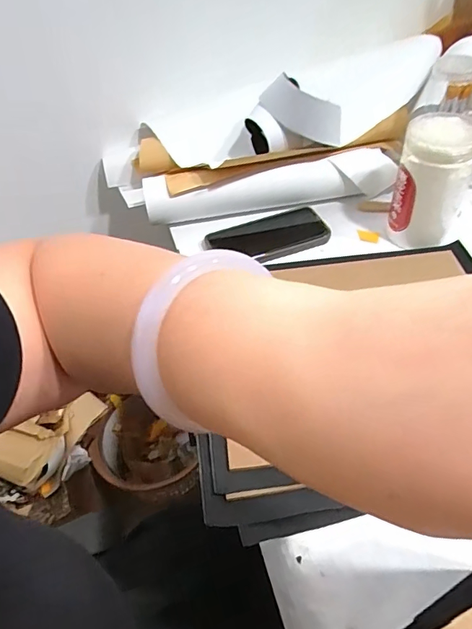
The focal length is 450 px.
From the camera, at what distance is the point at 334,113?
0.60 metres

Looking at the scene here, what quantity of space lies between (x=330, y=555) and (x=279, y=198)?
46.1 cm

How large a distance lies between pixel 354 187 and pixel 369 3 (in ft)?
0.93

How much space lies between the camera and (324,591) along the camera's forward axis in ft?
1.12

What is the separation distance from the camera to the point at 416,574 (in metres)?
0.34

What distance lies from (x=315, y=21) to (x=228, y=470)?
62.7 cm

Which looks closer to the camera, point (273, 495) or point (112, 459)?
point (273, 495)

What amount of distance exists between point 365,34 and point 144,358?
0.74 m

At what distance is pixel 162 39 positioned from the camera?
20.31 inches

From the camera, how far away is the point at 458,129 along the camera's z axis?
1.664 ft

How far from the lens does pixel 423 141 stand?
49.4 cm

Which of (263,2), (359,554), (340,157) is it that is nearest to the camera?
(359,554)

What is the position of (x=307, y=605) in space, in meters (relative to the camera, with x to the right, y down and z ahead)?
(0.054, 0.220, 0.341)

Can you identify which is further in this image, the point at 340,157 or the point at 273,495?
the point at 340,157

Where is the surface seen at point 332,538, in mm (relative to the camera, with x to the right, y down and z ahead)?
(78, 181, 364)

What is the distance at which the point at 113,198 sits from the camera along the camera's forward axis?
2.456ft

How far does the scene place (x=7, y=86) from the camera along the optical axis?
59.0 cm

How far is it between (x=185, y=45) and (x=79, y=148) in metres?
0.30

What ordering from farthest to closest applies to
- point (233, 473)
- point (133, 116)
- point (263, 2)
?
point (133, 116)
point (263, 2)
point (233, 473)

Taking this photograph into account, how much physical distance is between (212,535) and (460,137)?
51.5 centimetres

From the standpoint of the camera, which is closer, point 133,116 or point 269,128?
point 269,128

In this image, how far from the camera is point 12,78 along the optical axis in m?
0.57

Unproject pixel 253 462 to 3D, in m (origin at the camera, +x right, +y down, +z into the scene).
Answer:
(0.016, 0.130, 0.396)
